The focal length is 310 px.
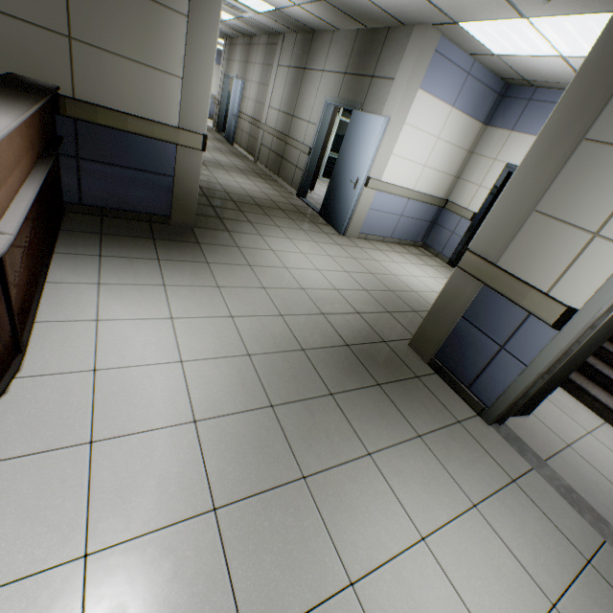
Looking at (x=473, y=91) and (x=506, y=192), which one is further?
(x=473, y=91)

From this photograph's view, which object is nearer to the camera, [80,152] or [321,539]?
[321,539]

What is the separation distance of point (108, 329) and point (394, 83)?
5.46m

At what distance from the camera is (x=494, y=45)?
4309mm

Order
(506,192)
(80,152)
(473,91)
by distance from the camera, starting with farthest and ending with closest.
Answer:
1. (473,91)
2. (80,152)
3. (506,192)

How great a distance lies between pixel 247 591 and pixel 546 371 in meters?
2.43

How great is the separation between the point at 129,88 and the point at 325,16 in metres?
4.62

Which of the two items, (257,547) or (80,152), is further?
(80,152)

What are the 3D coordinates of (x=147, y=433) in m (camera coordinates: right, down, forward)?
(-0.87, 0.69, 1.66)

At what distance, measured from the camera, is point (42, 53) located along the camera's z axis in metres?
2.68

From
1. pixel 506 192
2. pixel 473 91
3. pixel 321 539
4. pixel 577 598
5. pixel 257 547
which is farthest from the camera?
pixel 473 91

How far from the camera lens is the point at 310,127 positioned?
709 centimetres

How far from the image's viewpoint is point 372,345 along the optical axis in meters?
3.08

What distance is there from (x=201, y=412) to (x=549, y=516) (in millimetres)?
2368

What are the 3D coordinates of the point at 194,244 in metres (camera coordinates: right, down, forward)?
(-1.35, -0.75, 3.72)

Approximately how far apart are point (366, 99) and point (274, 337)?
16.8 feet

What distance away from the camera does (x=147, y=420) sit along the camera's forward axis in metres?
1.73

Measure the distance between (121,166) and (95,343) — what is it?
2.34 meters

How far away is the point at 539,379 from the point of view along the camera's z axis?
2383mm

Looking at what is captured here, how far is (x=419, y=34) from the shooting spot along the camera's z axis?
4543 millimetres

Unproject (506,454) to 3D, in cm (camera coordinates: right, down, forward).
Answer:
(155, 115, 238)

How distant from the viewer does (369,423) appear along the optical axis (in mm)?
2209

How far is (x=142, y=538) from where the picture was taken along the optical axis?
50.9 inches
